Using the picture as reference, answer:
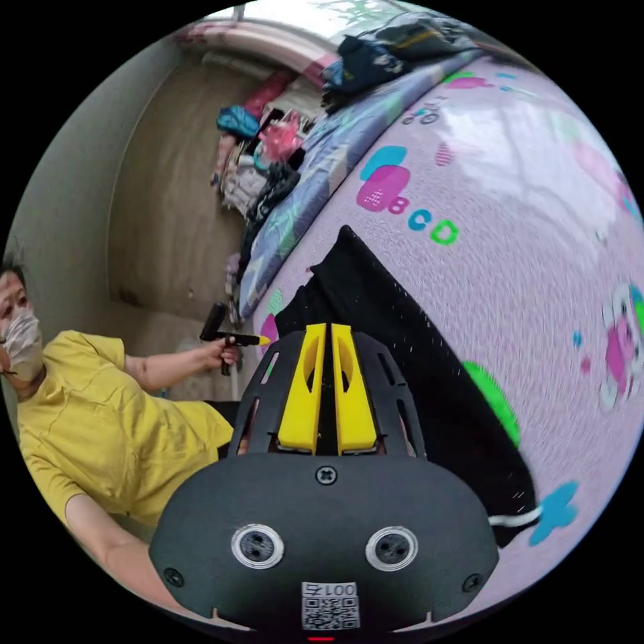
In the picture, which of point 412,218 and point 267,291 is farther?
point 267,291

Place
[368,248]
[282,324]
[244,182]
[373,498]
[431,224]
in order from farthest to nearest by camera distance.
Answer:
[244,182] > [282,324] > [368,248] > [431,224] > [373,498]

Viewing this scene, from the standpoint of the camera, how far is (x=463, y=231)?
0.623 feet

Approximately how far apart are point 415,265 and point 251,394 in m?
0.259

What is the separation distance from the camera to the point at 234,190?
3.844 feet

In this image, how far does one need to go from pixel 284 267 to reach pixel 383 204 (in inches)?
15.07

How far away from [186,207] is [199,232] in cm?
39.7

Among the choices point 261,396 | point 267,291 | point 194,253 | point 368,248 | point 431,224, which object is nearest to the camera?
point 261,396

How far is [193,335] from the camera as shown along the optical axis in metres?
2.671

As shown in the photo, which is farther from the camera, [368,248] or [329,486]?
[368,248]

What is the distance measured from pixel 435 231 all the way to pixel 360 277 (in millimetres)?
141

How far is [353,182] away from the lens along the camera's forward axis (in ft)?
1.317

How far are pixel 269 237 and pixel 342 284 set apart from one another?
47.7 centimetres

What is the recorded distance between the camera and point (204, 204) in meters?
1.859

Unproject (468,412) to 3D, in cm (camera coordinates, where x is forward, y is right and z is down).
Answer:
(15.2, 14.6, 8.5)

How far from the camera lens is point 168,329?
2.446 meters

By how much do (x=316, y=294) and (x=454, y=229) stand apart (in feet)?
0.961

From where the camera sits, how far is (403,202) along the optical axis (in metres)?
0.273

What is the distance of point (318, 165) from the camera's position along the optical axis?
48.7 cm

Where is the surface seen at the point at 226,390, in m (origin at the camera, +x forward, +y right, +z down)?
(2.528, -1.459, 0.897)

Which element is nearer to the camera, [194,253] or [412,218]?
[412,218]

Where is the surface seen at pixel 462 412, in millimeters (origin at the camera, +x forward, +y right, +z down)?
(157, 142, 86)

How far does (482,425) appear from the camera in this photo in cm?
13.7
